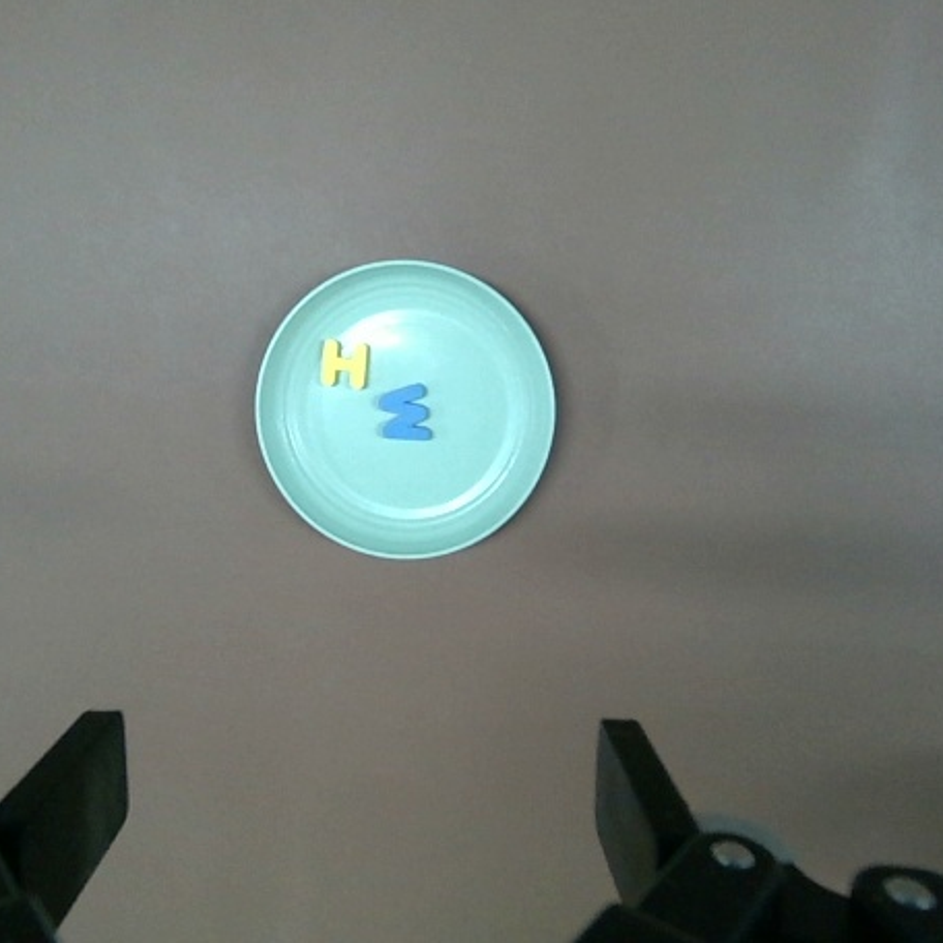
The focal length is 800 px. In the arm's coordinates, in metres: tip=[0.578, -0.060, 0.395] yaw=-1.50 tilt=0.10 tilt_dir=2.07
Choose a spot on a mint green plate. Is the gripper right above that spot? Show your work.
Mint green plate: at (414, 462)
Spot straight below the gripper: (453, 469)
Gap right in the picture: about -0.027 m
Gap up in the picture: about 0.006 m
Picture right, in the arm's axes = (cos(yaw), sin(yaw)) = (cos(-1.50), sin(-1.50)) = (0.071, -0.997)
Picture up, in the arm's axes = (-sin(yaw), cos(yaw)) = (0.997, 0.071)
Move = gap right * picture right + gap up * picture up = -0.027 * (0.071, -0.997) + 0.006 * (0.997, 0.071) = (0.004, 0.027) m
Goal = tip + move = (0.578, -0.060) + (0.004, 0.027) = (0.582, -0.033) m
Length of the move = sqrt(0.004^2 + 0.027^2) = 0.027 m
Lined up (within 0.02 m)? 0.027 >= 0.02, so no
